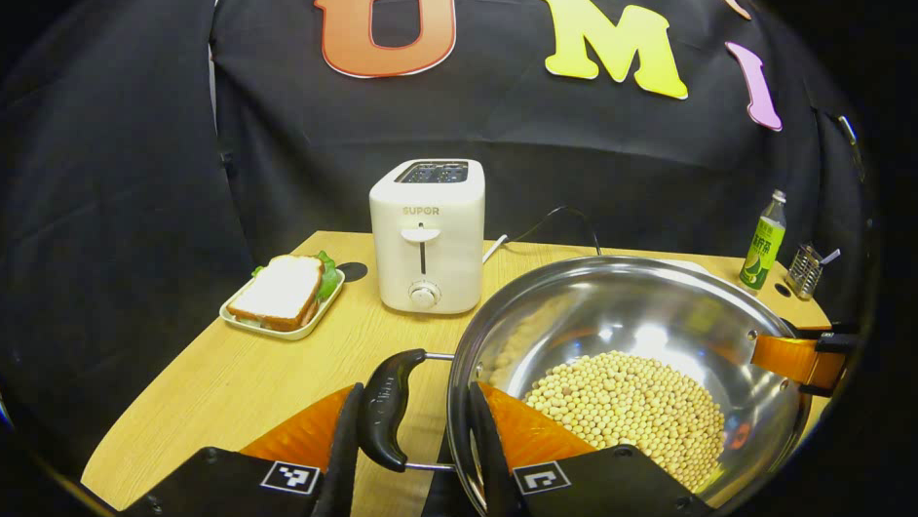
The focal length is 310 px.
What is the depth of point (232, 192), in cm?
59.9
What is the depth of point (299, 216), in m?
0.669
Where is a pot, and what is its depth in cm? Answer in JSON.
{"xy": [642, 306], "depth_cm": 22.3}
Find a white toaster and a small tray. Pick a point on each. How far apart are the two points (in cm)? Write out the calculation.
White toaster: pixel (425, 197), depth ≈ 29.4 cm
Small tray: pixel (299, 334), depth ≈ 30.7 cm
Difference in the image plane ≈ 20.9 cm
Depth difference = 30.7 − 29.4 = 1.3 cm
Straight-line distance = √(difference in the image plane² + depth difference²) = √(20.9² + 1.3²) = 20.9 cm
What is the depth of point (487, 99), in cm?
51.3
